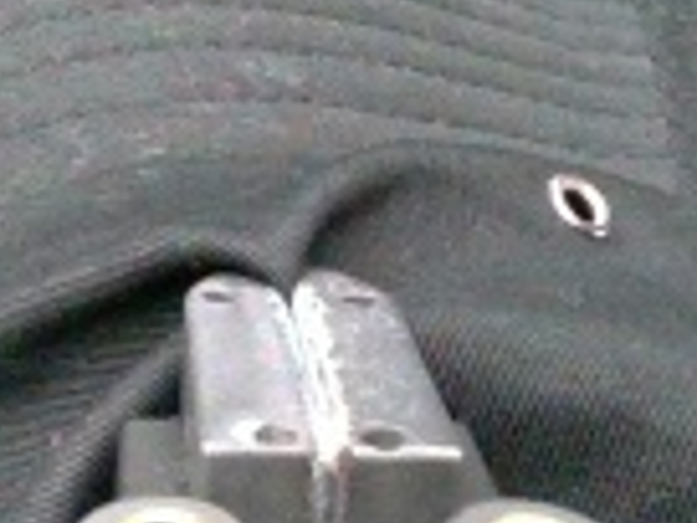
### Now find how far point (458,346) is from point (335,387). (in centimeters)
~2.5 centimeters.

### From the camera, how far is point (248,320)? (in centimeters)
~9.6 centimeters.

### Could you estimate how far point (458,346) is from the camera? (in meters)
~0.108 meters.

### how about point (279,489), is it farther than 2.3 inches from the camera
Yep.

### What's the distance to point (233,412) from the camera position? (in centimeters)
~8.1 centimeters.

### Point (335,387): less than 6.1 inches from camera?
Yep.

